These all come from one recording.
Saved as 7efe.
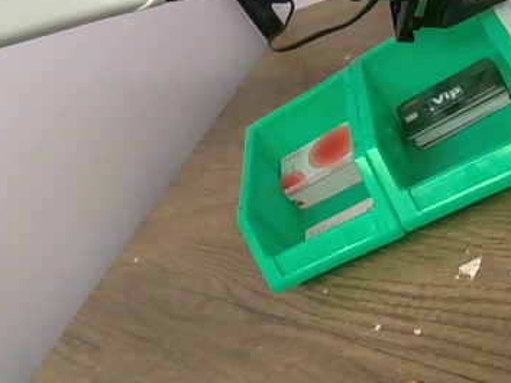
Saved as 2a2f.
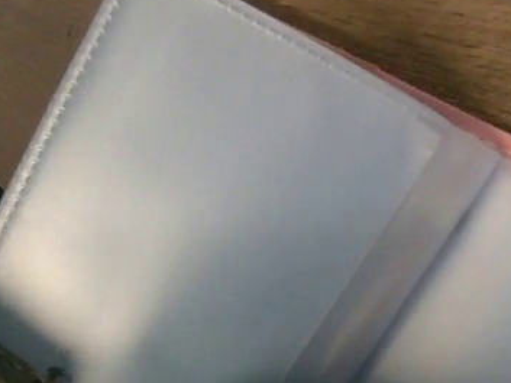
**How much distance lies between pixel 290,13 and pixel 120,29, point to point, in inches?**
1.9 inches

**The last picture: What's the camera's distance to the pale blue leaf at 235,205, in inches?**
3.3 inches

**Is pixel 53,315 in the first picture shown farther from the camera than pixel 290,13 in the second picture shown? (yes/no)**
Yes

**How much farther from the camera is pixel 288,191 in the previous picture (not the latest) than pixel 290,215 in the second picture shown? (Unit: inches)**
17.8 inches

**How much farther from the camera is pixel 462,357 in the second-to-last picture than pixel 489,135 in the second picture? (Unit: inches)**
10.0 inches

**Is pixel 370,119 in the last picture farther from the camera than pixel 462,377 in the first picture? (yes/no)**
No

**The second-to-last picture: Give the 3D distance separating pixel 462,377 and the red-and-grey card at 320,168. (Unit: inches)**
9.5 inches

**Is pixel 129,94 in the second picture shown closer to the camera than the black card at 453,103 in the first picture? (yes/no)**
Yes

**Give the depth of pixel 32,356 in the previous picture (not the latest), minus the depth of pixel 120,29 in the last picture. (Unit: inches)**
25.9 inches

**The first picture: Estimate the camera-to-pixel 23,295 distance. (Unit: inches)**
29.1 inches

